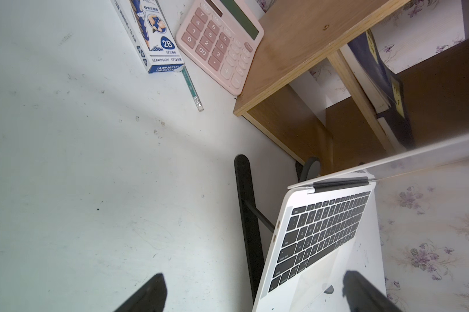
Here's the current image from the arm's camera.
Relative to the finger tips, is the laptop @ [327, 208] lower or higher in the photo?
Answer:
higher
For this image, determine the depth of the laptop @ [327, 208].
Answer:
approximately 25.3 cm
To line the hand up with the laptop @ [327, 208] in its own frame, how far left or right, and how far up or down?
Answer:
right: 9.1 cm / down: 6.7 cm
